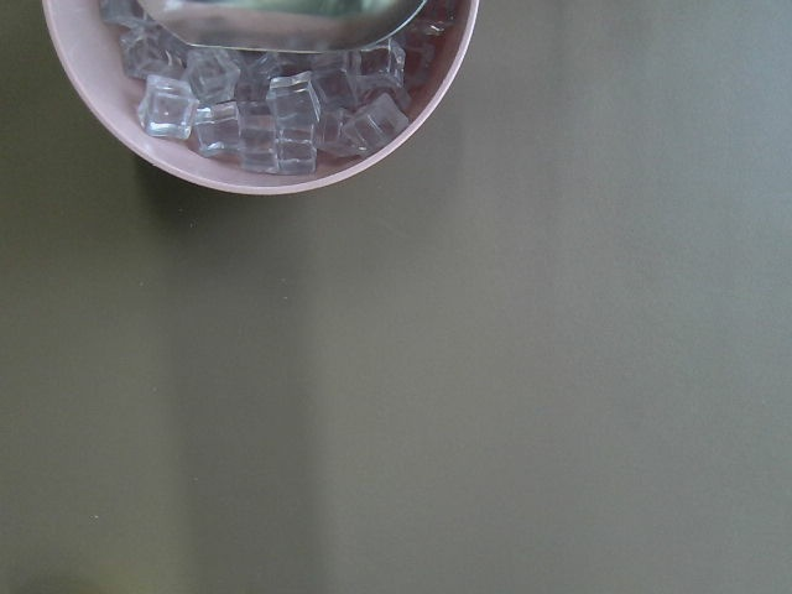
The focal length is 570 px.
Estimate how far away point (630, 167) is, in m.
0.356
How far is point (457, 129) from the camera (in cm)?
35.4
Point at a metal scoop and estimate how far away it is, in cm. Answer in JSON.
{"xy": [279, 25], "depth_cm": 26.5}
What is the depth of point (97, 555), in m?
0.376
